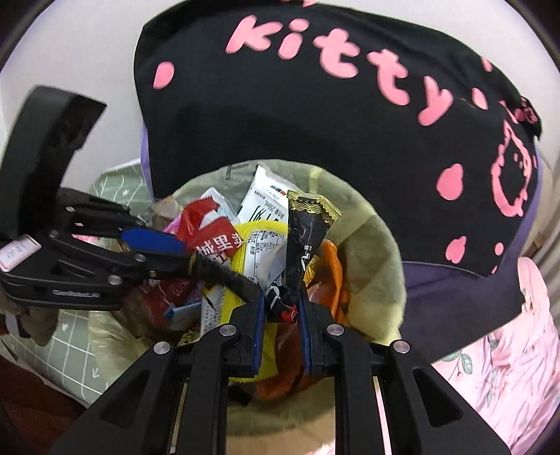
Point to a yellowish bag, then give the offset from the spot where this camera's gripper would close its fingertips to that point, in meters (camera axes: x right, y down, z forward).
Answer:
(371,245), offset (0.063, -0.030, 0.012)

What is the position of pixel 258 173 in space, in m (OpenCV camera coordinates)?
(-0.020, -0.057, 0.192)

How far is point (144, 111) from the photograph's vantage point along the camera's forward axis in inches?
8.30

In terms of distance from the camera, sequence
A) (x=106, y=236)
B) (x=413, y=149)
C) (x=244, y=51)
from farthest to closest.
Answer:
1. (x=413, y=149)
2. (x=244, y=51)
3. (x=106, y=236)

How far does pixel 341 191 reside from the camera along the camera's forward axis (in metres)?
0.169

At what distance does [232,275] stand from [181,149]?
0.171 m

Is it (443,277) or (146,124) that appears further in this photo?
(443,277)

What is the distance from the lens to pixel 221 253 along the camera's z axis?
0.146 m

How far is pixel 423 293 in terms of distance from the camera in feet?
1.250

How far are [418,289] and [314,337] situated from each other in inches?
16.61

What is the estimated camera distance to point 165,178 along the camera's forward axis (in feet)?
0.789

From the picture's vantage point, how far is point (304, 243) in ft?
0.347

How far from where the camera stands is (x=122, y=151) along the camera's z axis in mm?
312

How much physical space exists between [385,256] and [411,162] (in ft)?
0.571

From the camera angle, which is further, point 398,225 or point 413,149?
point 398,225

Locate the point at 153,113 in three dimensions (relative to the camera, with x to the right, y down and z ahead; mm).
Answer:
(-156, -150, 202)

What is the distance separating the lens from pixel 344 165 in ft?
0.703

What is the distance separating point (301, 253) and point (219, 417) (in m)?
0.080
